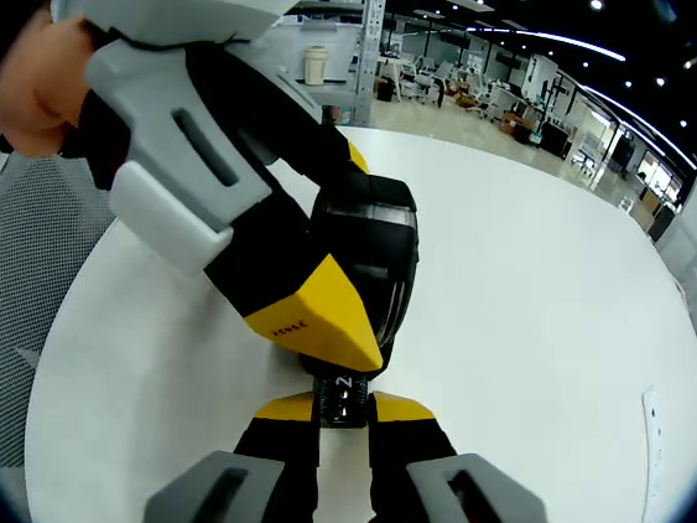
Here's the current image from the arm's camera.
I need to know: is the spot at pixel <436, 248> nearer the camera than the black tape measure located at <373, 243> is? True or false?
False.
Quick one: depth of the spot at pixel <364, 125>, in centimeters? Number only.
78.8
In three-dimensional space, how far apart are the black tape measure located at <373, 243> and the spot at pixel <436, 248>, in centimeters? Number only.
13.3
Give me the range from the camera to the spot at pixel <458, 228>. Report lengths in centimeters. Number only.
23.0
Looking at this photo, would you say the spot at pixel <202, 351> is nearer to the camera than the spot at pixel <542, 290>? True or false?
True.
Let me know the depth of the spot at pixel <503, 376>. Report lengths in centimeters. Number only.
13.5
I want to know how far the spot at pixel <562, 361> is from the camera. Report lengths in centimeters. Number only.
14.1
